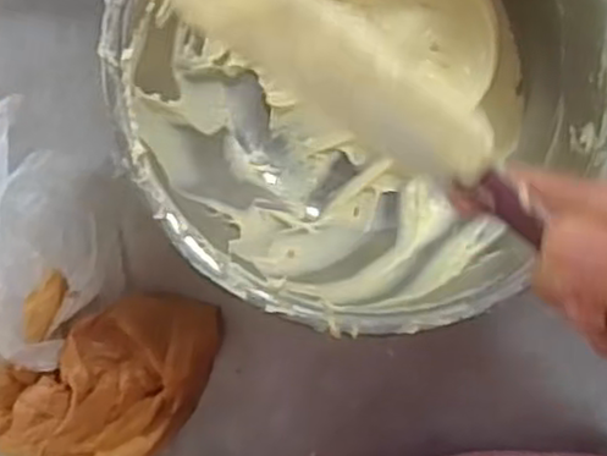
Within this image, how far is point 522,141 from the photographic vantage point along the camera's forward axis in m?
0.53

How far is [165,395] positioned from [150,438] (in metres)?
0.03

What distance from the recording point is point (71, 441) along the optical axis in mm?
524

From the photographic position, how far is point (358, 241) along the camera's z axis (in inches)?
20.97

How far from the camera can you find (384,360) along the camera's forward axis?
550 millimetres

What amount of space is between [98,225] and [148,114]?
0.10 meters

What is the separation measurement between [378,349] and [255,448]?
9.8 cm

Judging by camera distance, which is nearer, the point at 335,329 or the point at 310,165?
the point at 335,329

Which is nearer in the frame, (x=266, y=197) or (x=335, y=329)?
(x=335, y=329)

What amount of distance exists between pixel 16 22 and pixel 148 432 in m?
0.26

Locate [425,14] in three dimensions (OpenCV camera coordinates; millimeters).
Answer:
(74, -128, 509)

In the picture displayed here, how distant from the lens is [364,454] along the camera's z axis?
0.55 m

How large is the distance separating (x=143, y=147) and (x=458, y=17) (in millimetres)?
200

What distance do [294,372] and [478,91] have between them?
0.693 ft

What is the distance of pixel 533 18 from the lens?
0.51 metres

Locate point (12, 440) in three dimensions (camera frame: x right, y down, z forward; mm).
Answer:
(-166, 123, 526)

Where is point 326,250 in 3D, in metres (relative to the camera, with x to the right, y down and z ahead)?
(0.015, 0.013, 0.518)

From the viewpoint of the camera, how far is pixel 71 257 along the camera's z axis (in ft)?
1.69

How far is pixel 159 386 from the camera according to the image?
53.1 cm

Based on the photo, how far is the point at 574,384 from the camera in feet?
1.75
